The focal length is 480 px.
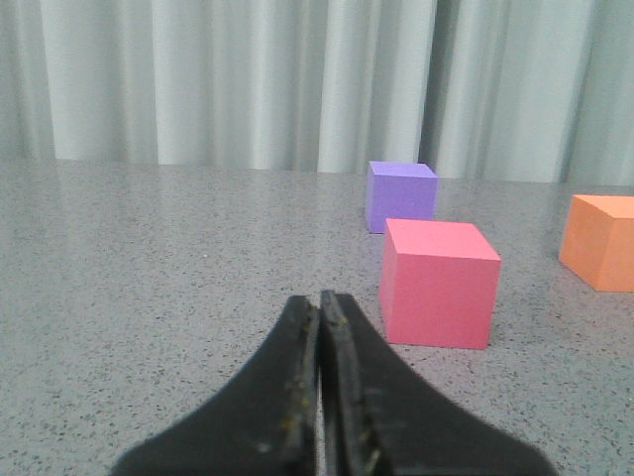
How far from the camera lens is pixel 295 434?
64 millimetres

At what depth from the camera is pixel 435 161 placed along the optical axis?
2.414 feet

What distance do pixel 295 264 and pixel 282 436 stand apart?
0.337 m

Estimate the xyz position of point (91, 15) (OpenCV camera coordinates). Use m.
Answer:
(-0.303, -0.269, 0.657)

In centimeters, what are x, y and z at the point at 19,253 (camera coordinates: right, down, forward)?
(-24.0, 3.0, 39.4)

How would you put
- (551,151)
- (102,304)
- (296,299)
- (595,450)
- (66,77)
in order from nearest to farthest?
1. (296,299)
2. (595,450)
3. (102,304)
4. (66,77)
5. (551,151)

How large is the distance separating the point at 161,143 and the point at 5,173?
7.64 inches

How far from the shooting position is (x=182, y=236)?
44.3 centimetres

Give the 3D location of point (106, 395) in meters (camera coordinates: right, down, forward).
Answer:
(-0.104, 0.088, 0.242)

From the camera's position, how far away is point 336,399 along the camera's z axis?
90 mm

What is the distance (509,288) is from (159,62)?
525 mm

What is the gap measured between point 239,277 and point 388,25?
457 millimetres

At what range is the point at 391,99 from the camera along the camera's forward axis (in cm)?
69.6

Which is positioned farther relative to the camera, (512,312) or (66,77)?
(66,77)

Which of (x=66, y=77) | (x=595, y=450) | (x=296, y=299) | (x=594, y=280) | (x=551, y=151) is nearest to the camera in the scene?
(x=296, y=299)

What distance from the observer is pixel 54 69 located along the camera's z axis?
65.5 centimetres

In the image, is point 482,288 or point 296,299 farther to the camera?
point 482,288

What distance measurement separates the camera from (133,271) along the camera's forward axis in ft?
1.223

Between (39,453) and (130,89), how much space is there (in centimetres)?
59.1

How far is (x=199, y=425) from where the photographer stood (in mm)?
64

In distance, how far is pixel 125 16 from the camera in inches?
26.38

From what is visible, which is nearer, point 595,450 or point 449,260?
point 595,450

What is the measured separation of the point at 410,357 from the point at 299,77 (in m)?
0.504
